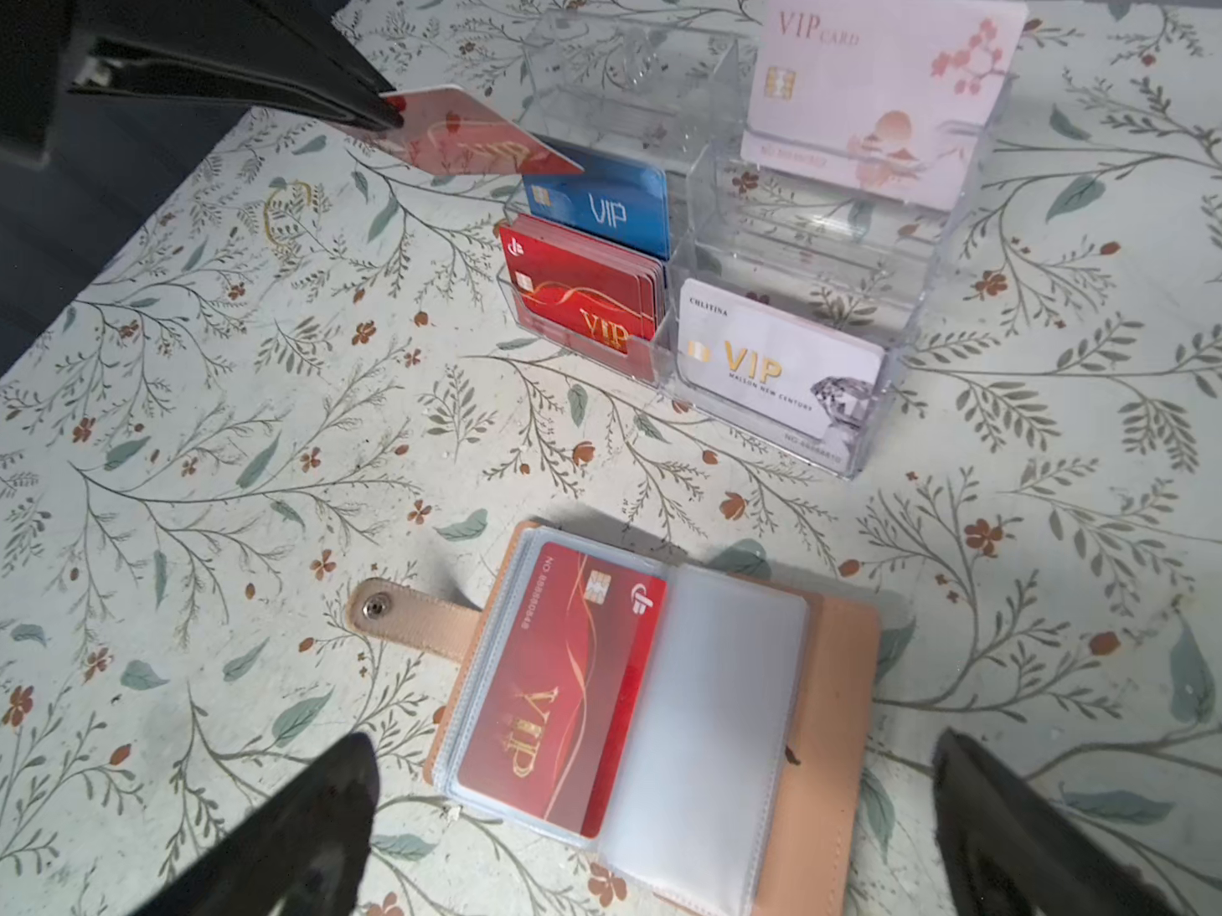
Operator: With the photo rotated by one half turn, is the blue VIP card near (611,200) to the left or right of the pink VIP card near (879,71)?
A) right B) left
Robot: A
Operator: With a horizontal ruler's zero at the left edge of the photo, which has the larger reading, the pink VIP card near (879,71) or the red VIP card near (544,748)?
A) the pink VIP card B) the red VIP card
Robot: A
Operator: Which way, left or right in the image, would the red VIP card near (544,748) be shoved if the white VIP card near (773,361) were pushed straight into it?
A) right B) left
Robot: B
